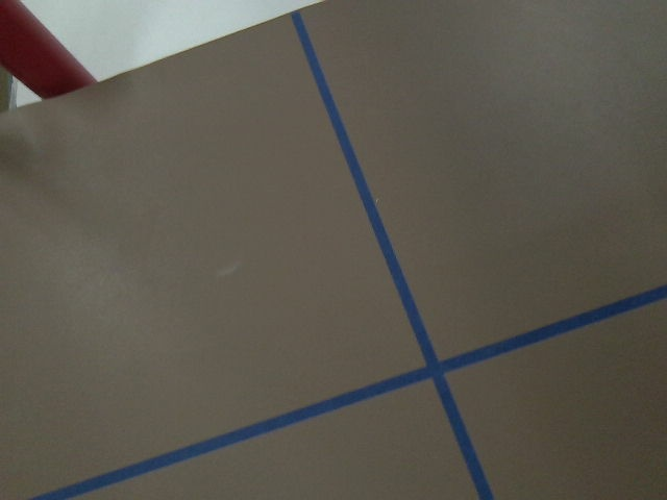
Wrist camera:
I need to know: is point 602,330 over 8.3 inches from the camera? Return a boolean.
true

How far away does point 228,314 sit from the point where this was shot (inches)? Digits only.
17.1

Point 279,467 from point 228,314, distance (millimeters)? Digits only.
136

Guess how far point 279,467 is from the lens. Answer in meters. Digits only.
0.393

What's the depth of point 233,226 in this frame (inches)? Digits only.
18.0

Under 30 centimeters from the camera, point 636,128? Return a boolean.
false

